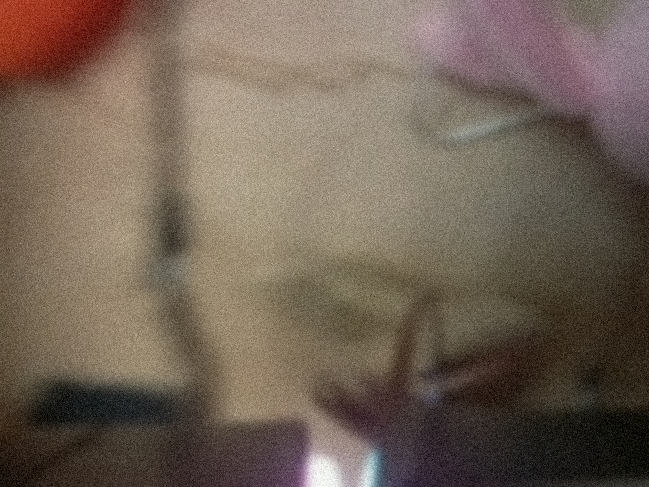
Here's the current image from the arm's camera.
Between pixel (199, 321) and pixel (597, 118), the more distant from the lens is pixel (199, 321).
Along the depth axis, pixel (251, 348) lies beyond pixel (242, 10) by 2.1 centimeters.
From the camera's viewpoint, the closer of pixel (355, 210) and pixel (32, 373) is pixel (355, 210).
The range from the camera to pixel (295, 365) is 13.1 centimeters.
